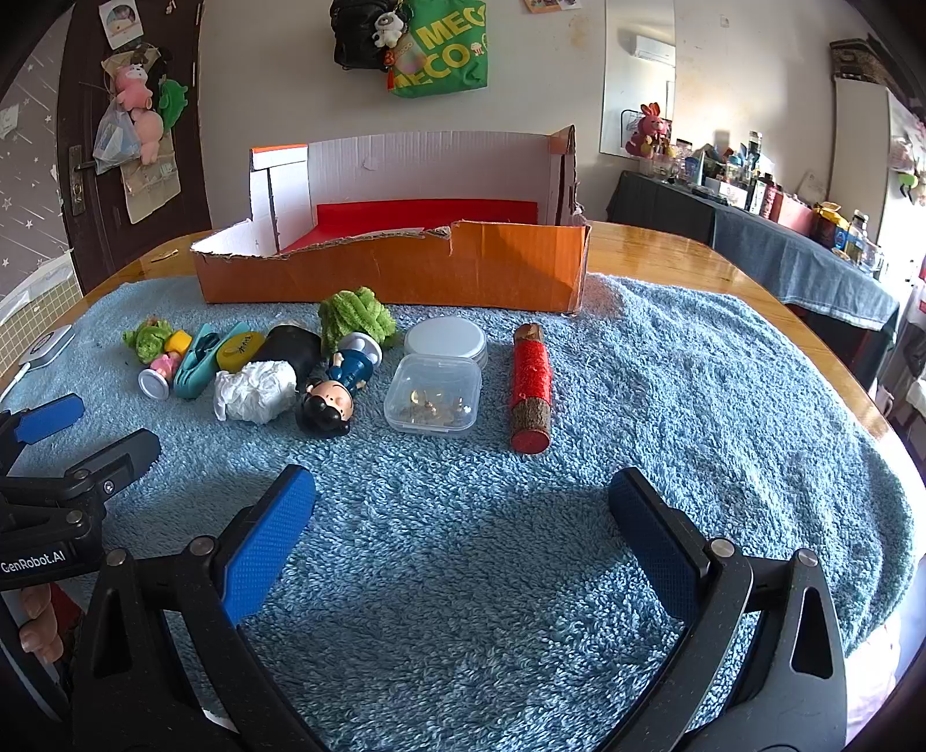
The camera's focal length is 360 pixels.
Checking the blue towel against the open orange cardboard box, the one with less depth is the blue towel.
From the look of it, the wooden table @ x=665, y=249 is 14.6 inches from the camera.
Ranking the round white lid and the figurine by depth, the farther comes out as the round white lid.
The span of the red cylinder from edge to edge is 0.6 inches.
